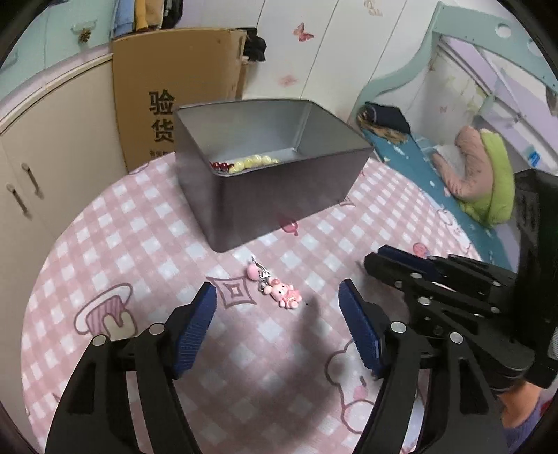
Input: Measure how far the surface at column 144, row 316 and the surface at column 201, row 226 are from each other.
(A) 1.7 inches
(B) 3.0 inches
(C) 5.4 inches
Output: B
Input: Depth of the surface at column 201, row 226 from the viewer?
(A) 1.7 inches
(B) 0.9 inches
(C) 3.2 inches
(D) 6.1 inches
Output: D
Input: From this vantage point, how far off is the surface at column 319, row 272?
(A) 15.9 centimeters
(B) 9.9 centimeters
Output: A
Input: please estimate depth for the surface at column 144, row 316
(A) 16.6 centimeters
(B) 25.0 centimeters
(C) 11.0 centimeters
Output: C
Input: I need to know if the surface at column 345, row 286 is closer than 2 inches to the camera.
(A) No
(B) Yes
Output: A
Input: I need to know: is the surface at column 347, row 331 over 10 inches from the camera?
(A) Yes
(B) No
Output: B
